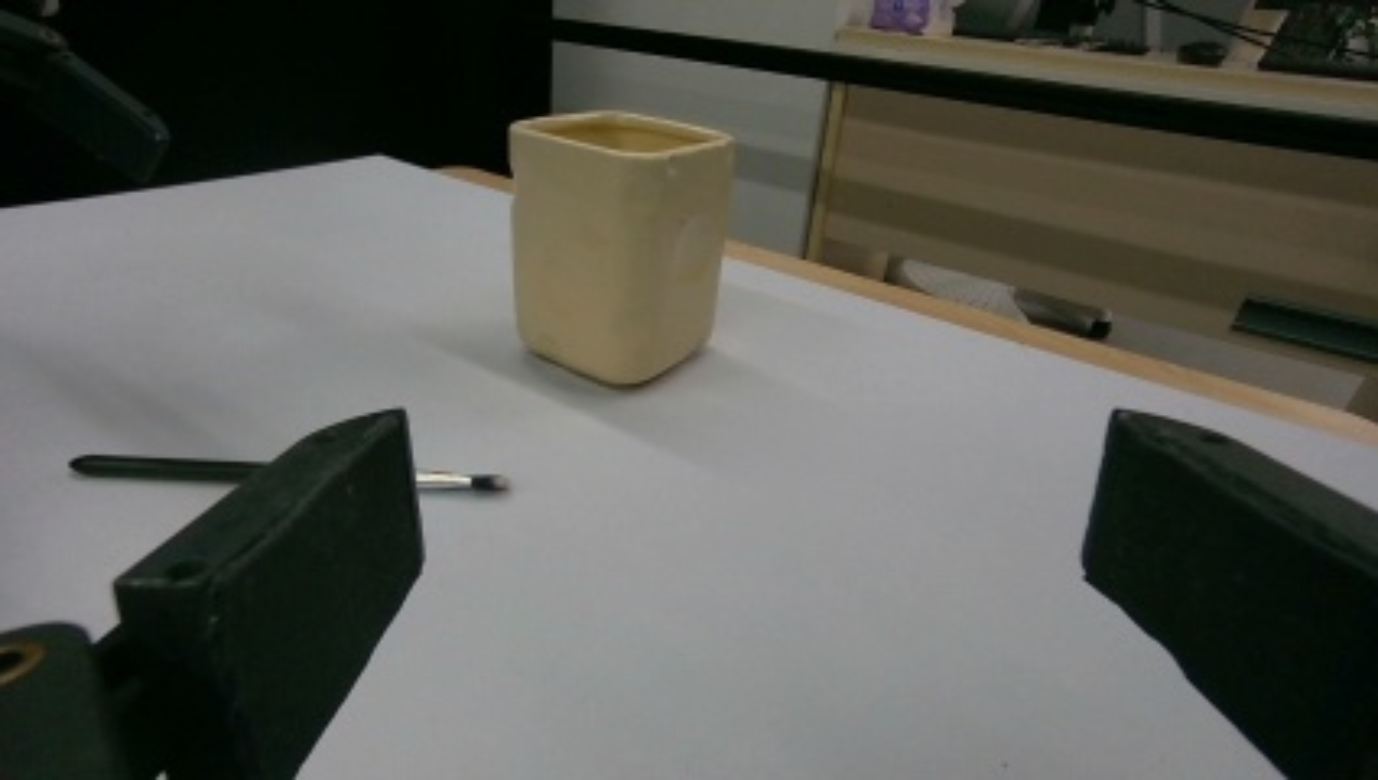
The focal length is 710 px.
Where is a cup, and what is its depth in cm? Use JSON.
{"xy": [619, 245], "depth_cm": 29.2}
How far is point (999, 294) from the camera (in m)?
1.880
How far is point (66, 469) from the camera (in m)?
0.253
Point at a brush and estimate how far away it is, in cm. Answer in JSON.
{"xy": [216, 469], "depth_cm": 25.5}
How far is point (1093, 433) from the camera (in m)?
0.333
